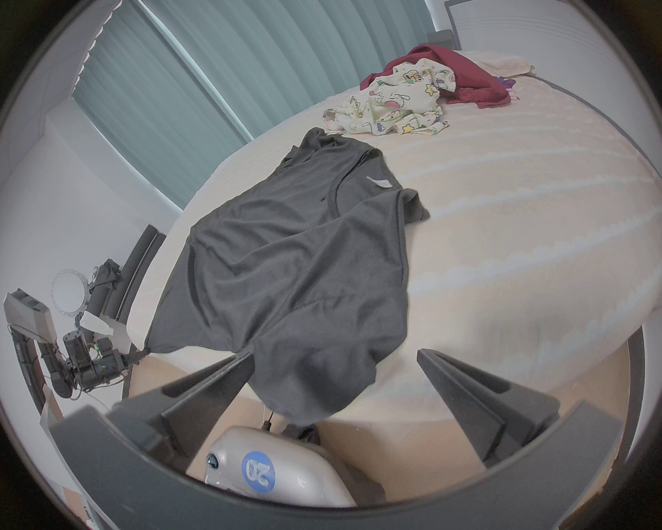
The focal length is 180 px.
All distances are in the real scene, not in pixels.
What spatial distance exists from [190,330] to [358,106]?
0.583 meters

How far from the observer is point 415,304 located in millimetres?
134

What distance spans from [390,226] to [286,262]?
128mm

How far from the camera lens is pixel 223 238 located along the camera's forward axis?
0.341 metres

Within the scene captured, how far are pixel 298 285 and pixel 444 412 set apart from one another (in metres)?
0.171

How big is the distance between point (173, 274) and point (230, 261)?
0.315 m

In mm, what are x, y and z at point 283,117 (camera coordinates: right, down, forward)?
(-408, -1268, 1246)

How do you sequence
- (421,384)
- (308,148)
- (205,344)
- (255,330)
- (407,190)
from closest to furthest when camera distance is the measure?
(421,384), (407,190), (255,330), (205,344), (308,148)

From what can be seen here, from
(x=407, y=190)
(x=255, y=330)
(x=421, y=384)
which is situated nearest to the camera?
(x=421, y=384)

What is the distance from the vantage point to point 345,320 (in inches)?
5.86

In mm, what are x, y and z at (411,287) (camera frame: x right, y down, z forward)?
(68, 19, 143)

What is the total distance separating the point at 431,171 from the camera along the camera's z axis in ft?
0.649

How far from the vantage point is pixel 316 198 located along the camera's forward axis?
0.868ft

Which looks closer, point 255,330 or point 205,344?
point 255,330

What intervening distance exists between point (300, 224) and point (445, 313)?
0.677ft

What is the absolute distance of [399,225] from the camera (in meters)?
0.153

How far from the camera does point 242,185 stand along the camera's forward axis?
0.514m

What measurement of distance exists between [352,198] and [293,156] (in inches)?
9.56

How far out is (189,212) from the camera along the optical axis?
79.6 cm

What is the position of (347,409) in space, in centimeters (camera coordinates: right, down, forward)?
(1.4, 11.7, 12.1)

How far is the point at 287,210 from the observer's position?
282 millimetres

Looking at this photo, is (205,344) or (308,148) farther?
(308,148)

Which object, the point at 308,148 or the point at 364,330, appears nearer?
the point at 364,330
